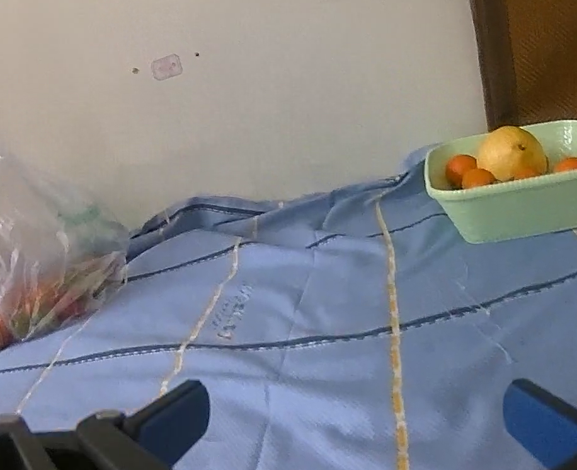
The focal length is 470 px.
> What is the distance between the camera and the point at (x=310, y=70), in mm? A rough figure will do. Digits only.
503
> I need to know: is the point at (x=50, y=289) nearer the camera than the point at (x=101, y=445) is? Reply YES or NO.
NO
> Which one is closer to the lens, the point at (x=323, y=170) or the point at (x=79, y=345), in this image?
point at (x=79, y=345)
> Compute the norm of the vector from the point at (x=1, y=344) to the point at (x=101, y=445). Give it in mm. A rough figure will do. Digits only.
481
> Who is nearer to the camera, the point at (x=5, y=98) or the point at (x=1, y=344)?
point at (x=1, y=344)
